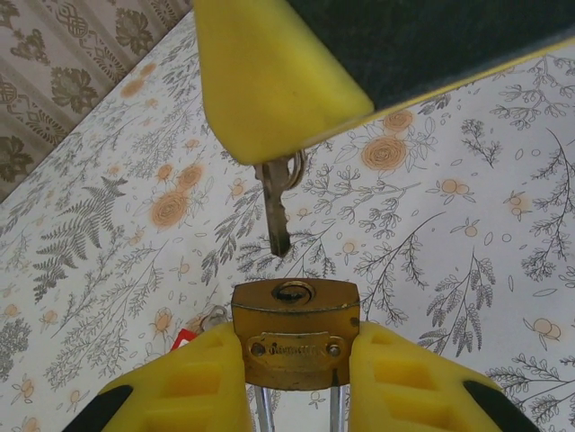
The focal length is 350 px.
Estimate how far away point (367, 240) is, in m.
0.28
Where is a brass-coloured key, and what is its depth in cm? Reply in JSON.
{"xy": [274, 175], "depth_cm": 7.3}
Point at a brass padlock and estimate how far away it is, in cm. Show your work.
Position in the image: (296, 326)
Edges: (237, 334), (357, 334)
Span in the image = 357 - 237 = 120 px
Actual span ≈ 2.9 cm
Distance = focal length × actual span / span in the image = 350 × 2.9 / 120 = 8.5 cm
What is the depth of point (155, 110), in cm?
46.9
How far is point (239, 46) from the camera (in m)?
0.05
